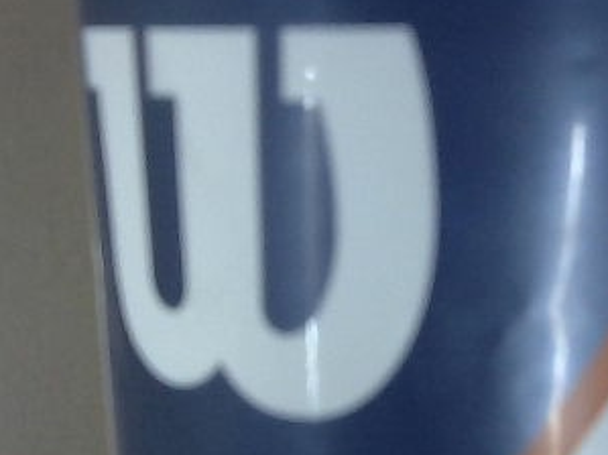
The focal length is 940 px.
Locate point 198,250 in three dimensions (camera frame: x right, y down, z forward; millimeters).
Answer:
(-9, 2, 81)

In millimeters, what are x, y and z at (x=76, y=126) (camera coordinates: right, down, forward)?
(-35, -16, 147)

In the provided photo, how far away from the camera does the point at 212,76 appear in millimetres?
76

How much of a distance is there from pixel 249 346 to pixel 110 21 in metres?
0.031

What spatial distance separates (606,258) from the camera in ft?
0.254

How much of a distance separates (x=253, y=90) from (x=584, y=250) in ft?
0.098

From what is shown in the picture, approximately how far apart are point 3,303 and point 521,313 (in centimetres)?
10.2

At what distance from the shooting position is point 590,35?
0.072 metres

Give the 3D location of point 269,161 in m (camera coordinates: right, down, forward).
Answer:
(-0.003, -0.005, 0.075)

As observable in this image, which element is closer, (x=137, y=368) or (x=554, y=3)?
(x=554, y=3)

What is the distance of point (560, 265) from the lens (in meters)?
0.076

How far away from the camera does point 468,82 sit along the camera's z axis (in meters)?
0.072

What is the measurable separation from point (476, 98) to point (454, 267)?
13mm

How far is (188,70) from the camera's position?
0.078 metres

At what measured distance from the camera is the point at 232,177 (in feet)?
0.254

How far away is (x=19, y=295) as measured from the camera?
0.504 feet

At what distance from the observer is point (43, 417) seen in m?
0.158
